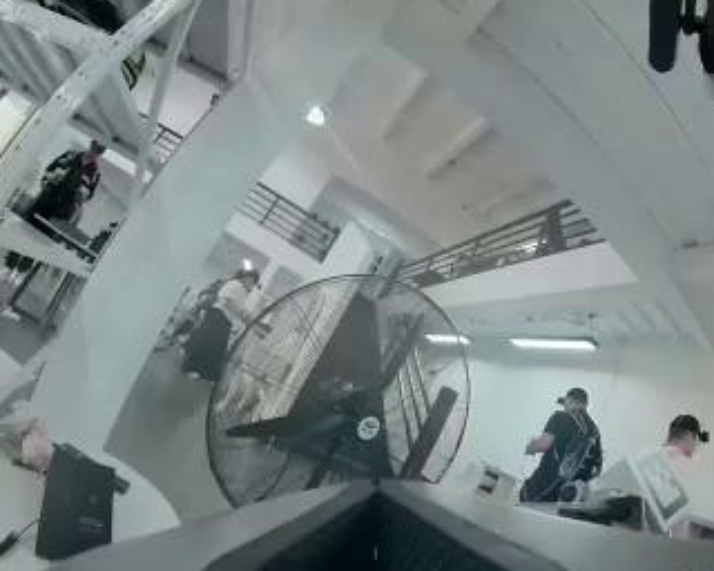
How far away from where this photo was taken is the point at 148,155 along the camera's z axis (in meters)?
0.88

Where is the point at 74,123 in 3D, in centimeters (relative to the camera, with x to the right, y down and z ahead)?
(-103.0, -60.9, 98.5)

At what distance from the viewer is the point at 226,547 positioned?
0.06 meters

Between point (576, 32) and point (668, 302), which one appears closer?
point (576, 32)

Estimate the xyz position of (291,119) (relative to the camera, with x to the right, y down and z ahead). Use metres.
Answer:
(-0.227, -0.575, 1.106)

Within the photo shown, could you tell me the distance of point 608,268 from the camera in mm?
2239

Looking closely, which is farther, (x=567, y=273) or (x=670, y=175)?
(x=567, y=273)

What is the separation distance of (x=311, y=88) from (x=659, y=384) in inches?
135.70

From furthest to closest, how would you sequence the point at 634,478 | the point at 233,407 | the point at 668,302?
the point at 668,302, the point at 233,407, the point at 634,478

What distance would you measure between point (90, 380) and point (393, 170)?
565.4cm

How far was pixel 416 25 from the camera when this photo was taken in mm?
1420

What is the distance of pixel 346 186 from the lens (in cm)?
588.9

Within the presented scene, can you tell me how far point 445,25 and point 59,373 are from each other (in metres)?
2.08

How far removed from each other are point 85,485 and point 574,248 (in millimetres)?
3340

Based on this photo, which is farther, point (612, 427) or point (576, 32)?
point (612, 427)

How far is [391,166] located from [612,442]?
5150 mm

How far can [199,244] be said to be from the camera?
103.1 centimetres

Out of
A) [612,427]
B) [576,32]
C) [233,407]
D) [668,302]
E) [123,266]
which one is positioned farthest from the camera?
[612,427]

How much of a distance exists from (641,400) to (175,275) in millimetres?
3581

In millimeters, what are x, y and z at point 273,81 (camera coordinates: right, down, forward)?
(-294, -719, 1087)

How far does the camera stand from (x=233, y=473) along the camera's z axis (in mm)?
708

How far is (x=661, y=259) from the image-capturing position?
1742 millimetres

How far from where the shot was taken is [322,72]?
116.2cm
